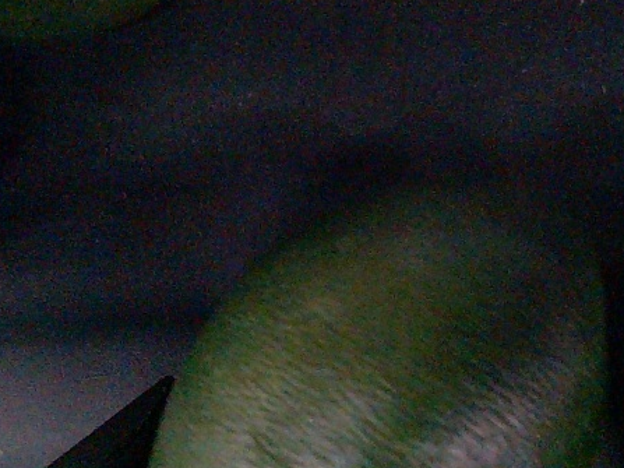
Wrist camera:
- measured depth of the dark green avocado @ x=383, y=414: 6.3 cm
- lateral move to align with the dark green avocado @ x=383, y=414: 0.5 cm to the left
